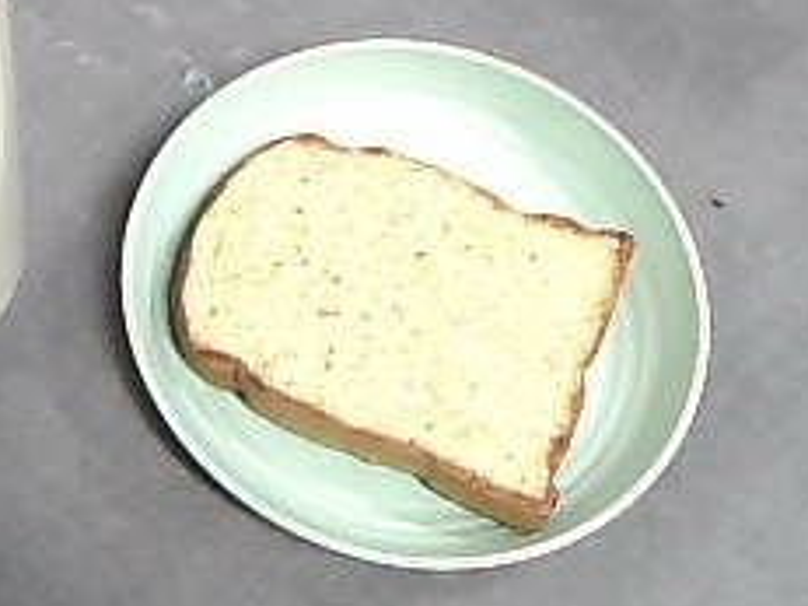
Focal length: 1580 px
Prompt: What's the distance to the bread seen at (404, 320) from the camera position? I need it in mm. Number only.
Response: 521

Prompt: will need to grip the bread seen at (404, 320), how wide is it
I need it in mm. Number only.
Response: 138

